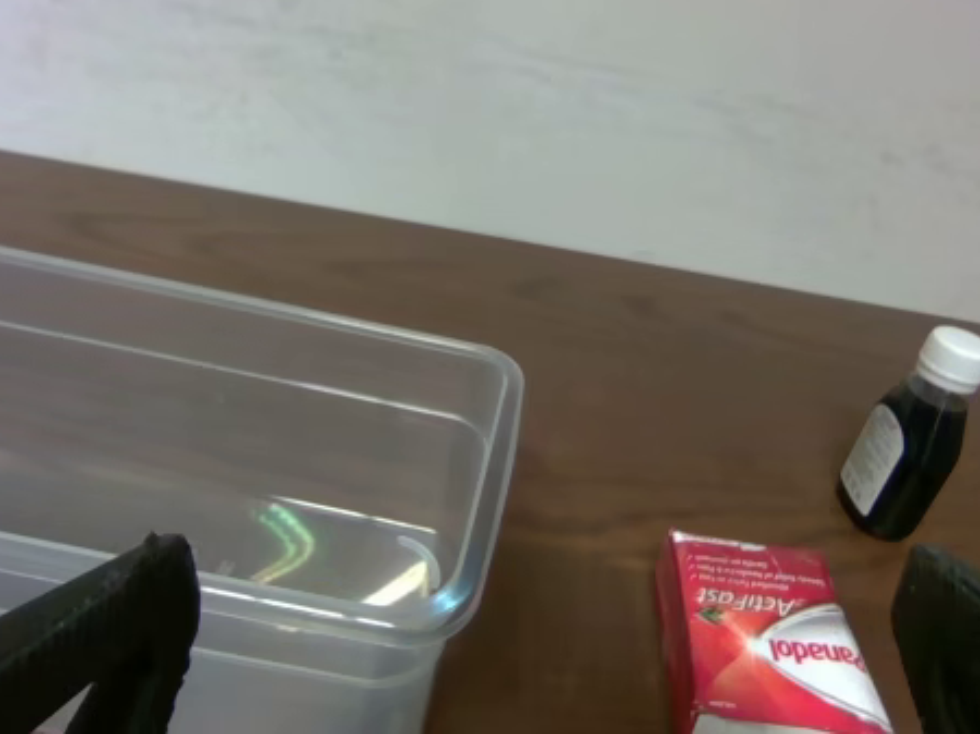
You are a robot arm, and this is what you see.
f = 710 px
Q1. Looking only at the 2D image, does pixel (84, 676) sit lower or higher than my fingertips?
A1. Lower

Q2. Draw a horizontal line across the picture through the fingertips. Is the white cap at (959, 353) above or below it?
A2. Above

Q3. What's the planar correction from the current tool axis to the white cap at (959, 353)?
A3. 0.19 m right / 0.07 m down

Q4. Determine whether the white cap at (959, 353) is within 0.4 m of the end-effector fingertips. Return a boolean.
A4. True

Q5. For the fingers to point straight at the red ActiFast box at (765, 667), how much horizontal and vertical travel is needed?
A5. 0.08 m right / 0.14 m down

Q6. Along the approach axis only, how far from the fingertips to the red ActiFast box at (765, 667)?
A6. 0.11 m

